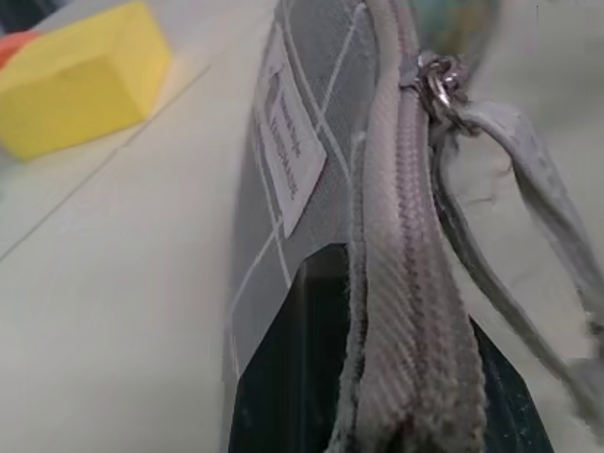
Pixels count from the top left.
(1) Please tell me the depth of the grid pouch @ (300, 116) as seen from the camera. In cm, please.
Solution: 13.7
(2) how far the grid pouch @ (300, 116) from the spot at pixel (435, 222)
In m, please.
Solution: 0.075
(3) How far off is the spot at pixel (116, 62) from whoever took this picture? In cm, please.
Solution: 34.0
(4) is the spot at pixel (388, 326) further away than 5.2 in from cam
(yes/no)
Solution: No.
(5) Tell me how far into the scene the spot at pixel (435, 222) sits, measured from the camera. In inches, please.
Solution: 2.7
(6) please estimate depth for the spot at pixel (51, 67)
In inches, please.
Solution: 13.6
